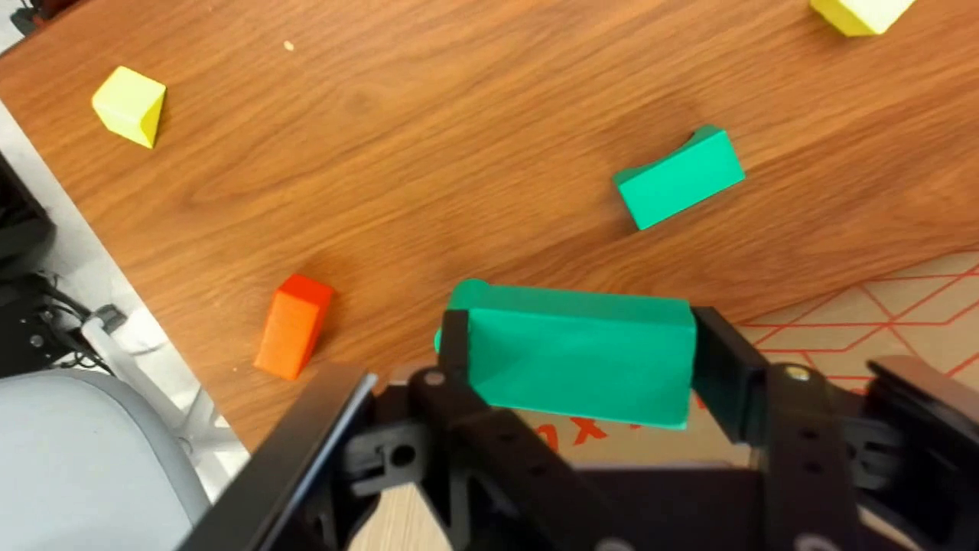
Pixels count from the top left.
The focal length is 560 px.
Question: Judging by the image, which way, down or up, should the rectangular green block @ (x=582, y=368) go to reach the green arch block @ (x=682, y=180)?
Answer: up

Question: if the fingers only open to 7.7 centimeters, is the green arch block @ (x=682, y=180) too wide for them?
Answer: no

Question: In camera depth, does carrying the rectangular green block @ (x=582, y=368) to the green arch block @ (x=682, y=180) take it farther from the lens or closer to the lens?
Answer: farther

